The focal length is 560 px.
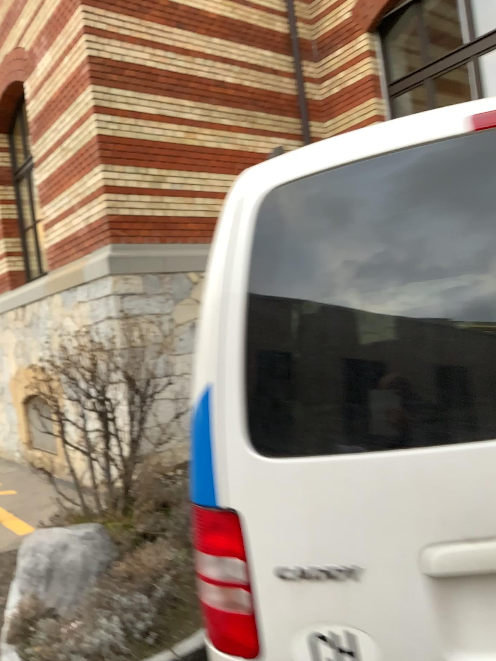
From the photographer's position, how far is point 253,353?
1.14 m

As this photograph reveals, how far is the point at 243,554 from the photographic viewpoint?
1126mm

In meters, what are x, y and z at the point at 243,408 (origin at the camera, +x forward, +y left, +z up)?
(1.13, 0.01, -0.16)

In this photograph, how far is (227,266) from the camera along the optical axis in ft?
3.98

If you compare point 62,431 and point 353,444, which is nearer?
point 353,444

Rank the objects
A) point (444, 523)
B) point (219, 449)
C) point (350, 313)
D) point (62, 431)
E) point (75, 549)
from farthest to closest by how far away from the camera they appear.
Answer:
point (62, 431)
point (75, 549)
point (219, 449)
point (350, 313)
point (444, 523)

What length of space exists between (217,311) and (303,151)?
0.39 metres

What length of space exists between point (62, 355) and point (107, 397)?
0.39 meters

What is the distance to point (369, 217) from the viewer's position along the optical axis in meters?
1.12

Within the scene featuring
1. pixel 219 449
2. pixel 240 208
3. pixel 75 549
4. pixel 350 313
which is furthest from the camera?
pixel 75 549

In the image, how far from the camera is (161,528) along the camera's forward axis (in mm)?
3703

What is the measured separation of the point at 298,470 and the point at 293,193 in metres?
0.57

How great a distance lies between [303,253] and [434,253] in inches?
10.0

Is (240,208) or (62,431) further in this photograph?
(62,431)

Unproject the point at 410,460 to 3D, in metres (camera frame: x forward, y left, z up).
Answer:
(1.00, -0.29, -0.23)

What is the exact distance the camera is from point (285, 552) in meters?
1.09

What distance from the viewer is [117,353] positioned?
3717mm

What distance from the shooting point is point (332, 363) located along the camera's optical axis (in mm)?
1085

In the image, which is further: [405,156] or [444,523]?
[405,156]

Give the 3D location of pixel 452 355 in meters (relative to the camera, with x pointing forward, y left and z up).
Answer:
(1.02, -0.37, -0.05)

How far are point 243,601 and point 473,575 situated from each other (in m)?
0.44

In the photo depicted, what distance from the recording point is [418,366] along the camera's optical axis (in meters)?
1.02

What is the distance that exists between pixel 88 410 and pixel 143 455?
701mm
